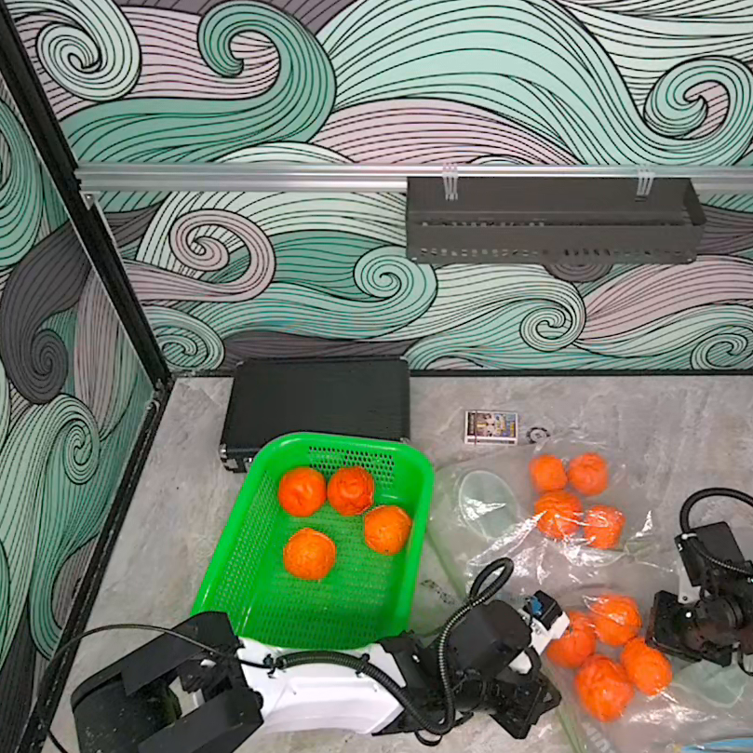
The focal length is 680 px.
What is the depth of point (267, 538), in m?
1.00
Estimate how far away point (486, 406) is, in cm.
119.1
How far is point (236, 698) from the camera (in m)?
0.45
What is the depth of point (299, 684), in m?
0.51
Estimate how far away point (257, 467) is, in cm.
99.5
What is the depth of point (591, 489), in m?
1.04
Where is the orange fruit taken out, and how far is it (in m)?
(303, 490), 0.987 m
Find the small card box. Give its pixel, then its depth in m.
(482, 427), 1.135 m
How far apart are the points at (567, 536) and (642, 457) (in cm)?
24.2
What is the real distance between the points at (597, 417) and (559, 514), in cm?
26.8
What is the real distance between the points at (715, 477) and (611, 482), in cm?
17.8
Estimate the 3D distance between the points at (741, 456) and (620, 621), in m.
0.42
